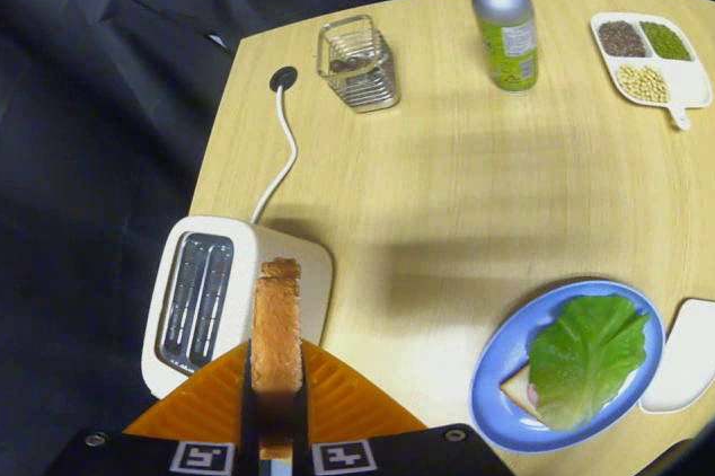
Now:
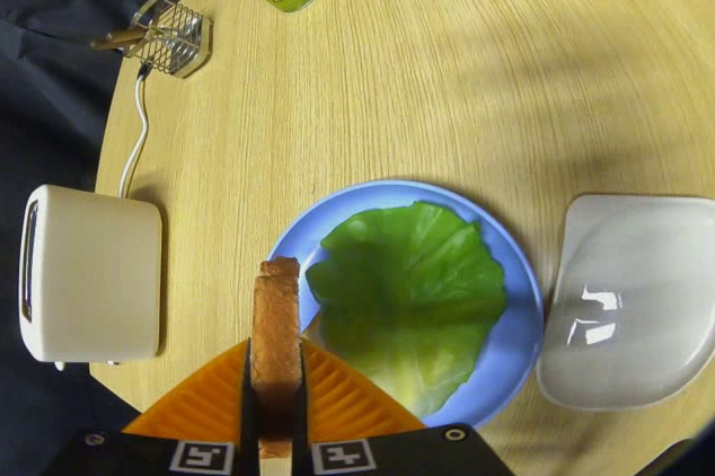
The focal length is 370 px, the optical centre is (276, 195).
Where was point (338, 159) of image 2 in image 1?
[555, 250]
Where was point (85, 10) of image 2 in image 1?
out of view
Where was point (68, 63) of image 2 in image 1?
[154, 41]
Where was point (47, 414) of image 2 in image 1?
[69, 423]
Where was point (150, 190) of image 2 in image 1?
[303, 225]
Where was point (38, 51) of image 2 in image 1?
[125, 19]
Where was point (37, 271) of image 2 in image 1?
[236, 329]
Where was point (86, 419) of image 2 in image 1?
[110, 429]
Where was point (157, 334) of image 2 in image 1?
hidden
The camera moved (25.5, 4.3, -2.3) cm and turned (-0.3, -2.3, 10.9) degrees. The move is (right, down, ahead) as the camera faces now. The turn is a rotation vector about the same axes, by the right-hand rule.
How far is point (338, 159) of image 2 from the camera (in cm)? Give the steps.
In image 1: (555, 250)
Lens distortion: too large to triangulate
Estimated depth ≈ 31.2 cm
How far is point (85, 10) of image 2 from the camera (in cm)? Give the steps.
In image 1: out of view, so can't triangulate
Estimated depth ≈ 84.9 cm
